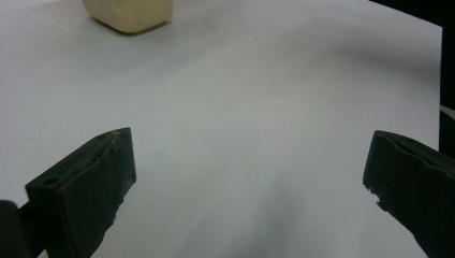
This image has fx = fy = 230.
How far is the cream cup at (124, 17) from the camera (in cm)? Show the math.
Actual size ~ 8.6 cm
Endpoints: (93, 17), (171, 17)
Apparent size = 171 - 93 = 78 px
Distance from the camera = focal length * actual size / apparent size = 230 * 8.6 / 78 = 25.4 cm
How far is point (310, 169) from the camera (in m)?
0.17
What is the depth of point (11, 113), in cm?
16.7
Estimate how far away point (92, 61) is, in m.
0.22
